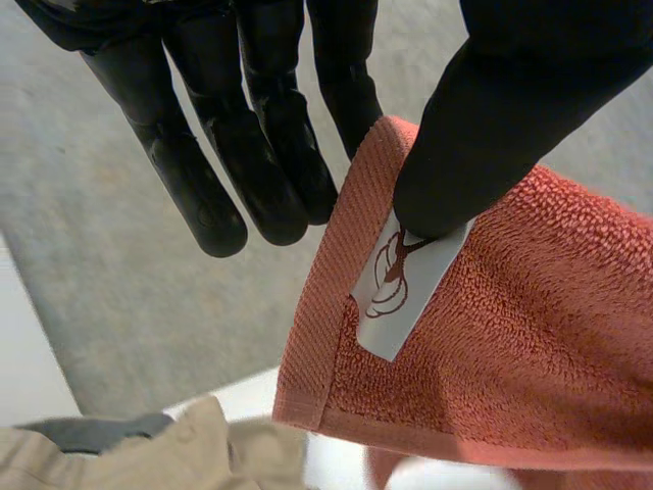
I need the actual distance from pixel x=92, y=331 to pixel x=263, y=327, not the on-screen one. 286 mm
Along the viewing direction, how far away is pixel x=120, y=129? 645 mm
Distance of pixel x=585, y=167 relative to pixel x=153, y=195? 856 mm
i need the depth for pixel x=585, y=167 839 mm
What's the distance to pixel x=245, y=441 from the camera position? 489 mm
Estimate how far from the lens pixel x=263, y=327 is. 728 mm
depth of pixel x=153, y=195 666 mm
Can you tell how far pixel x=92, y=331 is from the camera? 667 mm
